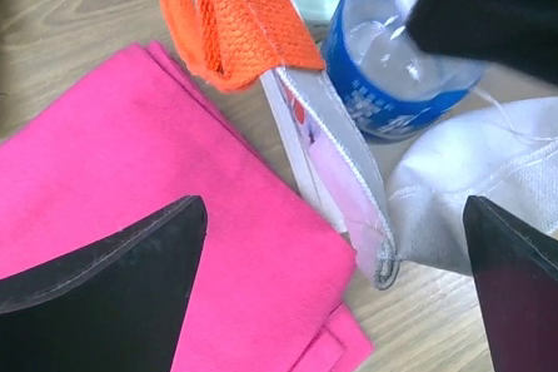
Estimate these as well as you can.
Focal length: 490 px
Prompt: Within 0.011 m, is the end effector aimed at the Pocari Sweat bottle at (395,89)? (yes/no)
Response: no

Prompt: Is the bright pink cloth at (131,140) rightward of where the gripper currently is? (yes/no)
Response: no

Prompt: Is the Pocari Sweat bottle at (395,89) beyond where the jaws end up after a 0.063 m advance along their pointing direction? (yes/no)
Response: no

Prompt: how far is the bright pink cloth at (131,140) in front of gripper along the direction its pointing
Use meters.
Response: 0.129 m

